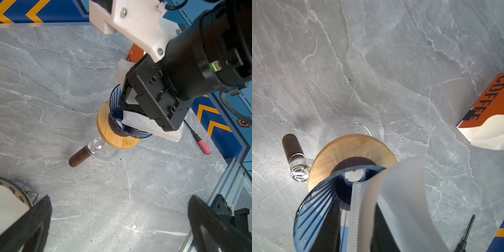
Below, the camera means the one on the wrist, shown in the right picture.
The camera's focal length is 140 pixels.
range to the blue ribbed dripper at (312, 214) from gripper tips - 3.4 cm.
